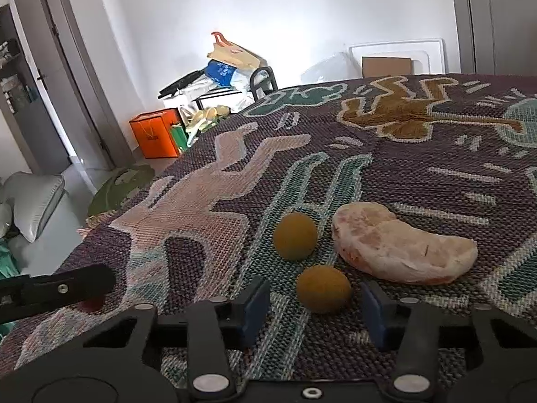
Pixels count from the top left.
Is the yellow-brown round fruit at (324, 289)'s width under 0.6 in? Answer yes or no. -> No.
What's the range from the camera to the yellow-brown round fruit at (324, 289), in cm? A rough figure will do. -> 16 cm.
